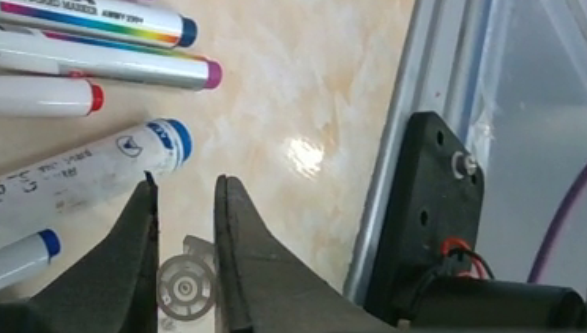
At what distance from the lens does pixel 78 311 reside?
79mm

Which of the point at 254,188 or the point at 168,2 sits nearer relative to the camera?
the point at 168,2

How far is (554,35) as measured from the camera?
49.1 centimetres

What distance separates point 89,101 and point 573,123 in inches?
17.13

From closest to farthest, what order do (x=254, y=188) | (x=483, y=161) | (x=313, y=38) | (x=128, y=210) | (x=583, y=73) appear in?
1. (x=128, y=210)
2. (x=254, y=188)
3. (x=313, y=38)
4. (x=483, y=161)
5. (x=583, y=73)

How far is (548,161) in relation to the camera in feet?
1.549

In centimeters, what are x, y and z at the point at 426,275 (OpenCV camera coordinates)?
(5.3, 4.4, 29.4)

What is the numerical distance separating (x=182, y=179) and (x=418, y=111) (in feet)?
0.497

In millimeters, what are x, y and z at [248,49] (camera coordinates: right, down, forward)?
(-16, -40, 231)

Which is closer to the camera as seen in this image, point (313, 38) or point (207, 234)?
point (207, 234)

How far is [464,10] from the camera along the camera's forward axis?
38.3cm

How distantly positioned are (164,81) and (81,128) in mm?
28

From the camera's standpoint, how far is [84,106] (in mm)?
165

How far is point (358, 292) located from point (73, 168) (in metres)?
0.155

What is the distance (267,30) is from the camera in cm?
24.0

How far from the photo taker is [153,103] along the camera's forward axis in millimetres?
195

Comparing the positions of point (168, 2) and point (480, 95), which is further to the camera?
point (480, 95)

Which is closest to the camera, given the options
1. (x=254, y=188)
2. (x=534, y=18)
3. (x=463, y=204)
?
(x=254, y=188)

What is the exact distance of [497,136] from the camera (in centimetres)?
40.2

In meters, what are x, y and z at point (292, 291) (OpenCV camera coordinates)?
(-0.001, 0.016, 0.089)

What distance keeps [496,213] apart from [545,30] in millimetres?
149

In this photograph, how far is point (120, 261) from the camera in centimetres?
9.6

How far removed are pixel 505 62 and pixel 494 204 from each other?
0.279ft
